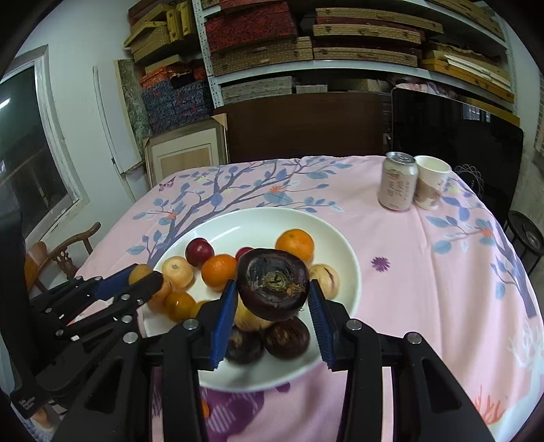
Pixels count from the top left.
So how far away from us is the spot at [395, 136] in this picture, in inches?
31.0
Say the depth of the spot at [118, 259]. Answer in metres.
0.324
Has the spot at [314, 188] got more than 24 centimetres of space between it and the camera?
yes
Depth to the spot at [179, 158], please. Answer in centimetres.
115.0
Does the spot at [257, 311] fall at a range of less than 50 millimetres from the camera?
no
